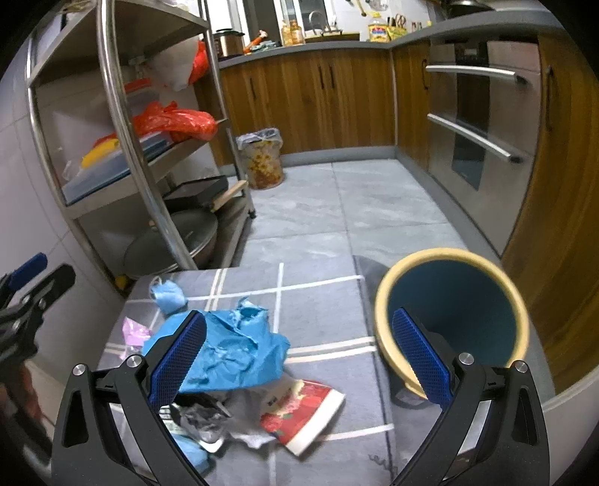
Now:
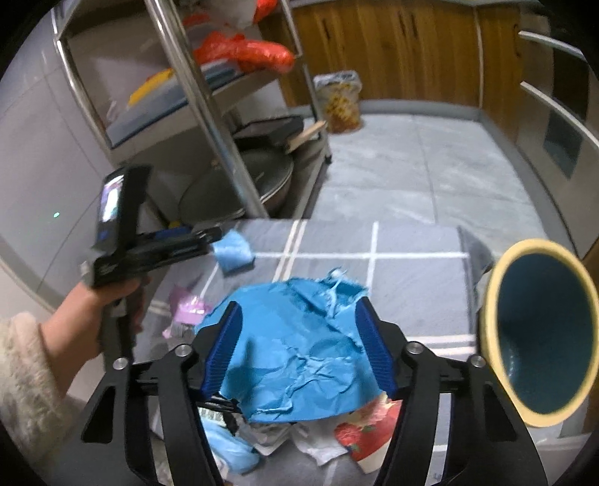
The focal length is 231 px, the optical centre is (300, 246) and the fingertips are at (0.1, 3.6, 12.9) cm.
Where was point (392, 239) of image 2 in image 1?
[295, 274]
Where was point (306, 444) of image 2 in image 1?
[240, 434]
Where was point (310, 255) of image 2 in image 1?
[231, 295]
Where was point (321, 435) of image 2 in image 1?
[252, 428]
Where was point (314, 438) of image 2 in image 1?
[246, 430]
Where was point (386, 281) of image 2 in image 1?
[291, 306]
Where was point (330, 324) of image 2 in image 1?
[235, 331]
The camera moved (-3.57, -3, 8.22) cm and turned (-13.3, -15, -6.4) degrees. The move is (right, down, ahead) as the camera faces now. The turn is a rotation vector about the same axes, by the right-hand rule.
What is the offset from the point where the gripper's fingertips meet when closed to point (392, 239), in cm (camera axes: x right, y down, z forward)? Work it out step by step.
In image 1: (295, 274)
Lens distortion: too large to triangulate
Depth by eye ~ 31.3 cm
Right of the camera ~ 13.2 cm
Down from the camera ~ -1.0 cm
From the fingertips = (right, down, depth) - fingertips = (13.2, -1.0, 31.3) - (0.1, 3.6, 12.9) = (13.1, -4.6, 18.4) cm
Between the fingers? no
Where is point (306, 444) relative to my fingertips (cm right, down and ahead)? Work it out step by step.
In image 1: (240, 434)
Lens distortion: too large to triangulate
Depth by eye ~ 16.3 cm
Right of the camera ~ 0.6 cm
Down from the camera ~ 19.3 cm
From the fingertips = (right, down, depth) - fingertips = (0.6, 19.3, 16.3) - (0.1, 3.6, 12.9) = (0.5, 15.7, 3.4) cm
Between the fingers? no
